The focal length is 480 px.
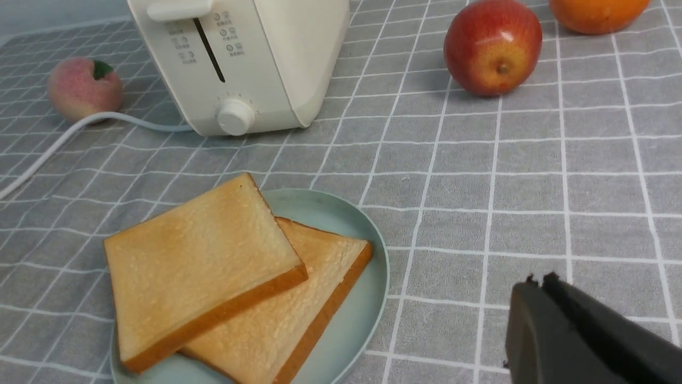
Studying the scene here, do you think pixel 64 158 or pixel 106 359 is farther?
pixel 64 158

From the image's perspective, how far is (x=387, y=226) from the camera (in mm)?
350

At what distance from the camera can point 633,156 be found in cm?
34.5

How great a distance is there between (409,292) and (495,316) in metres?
0.054

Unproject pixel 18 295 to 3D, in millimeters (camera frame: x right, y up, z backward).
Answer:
(-272, -77, -396)

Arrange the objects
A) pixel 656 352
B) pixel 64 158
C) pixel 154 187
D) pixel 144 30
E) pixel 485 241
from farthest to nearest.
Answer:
1. pixel 64 158
2. pixel 154 187
3. pixel 144 30
4. pixel 485 241
5. pixel 656 352

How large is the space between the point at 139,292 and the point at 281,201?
12.1 cm

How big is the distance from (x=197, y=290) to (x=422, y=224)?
157 millimetres

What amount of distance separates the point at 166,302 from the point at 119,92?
14.71 inches

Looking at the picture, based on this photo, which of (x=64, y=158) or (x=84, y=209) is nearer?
(x=84, y=209)

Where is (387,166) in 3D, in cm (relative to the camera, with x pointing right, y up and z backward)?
(3.0, 2.8, -40.1)

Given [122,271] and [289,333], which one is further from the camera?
[122,271]

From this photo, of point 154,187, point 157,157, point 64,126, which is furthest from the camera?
point 64,126

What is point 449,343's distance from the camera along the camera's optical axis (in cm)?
27.6

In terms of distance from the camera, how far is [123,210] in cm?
44.5

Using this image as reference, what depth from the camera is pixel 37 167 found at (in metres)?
0.538

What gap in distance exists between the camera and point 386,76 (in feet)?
1.665

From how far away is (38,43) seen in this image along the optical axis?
89.6 centimetres

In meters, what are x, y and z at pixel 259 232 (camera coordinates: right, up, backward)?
(-0.062, -0.021, -0.325)

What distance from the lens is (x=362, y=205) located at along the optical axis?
374mm

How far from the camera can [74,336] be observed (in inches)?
13.66

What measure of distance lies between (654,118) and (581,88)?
0.219ft

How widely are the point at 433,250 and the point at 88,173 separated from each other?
14.81 inches
